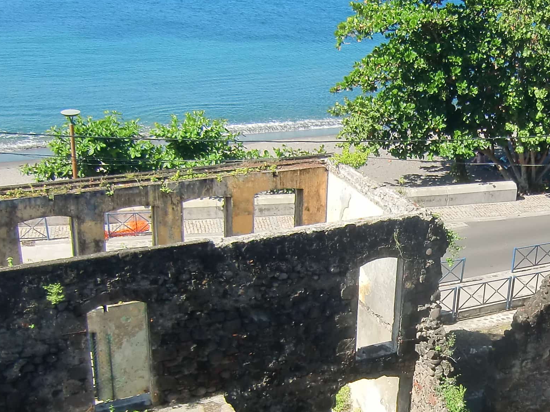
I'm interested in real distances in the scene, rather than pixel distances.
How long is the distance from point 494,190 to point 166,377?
58.6ft

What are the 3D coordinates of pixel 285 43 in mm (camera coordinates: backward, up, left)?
(-60664, 11117, -812)

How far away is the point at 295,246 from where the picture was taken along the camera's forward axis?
1447cm

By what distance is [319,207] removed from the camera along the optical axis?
59.7 feet

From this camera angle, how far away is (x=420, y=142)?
28878 millimetres

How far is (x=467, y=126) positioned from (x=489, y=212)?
3.00 m

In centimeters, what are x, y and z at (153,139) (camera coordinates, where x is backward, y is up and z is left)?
(-2888, 209, 370)

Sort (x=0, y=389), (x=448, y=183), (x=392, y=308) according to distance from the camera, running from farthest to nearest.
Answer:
(x=448, y=183) > (x=392, y=308) > (x=0, y=389)

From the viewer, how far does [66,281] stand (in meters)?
13.5

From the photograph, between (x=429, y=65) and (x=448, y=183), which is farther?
(x=448, y=183)

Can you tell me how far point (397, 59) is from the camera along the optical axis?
28.0 metres

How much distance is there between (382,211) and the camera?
15669 millimetres

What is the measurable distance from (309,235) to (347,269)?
1.02 meters

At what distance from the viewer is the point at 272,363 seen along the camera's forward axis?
50.1ft

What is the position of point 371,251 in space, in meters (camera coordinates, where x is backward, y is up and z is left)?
(-14.92, -0.78, -1.63)

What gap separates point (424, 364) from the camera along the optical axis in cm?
1574

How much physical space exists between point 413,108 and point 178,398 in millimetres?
15956

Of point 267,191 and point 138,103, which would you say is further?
point 138,103

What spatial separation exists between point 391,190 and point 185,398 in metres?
5.11

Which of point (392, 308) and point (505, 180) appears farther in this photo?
point (505, 180)

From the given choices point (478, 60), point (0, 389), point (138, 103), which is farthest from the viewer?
point (138, 103)

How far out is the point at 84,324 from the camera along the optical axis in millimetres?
13777

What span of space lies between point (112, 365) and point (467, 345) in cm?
846
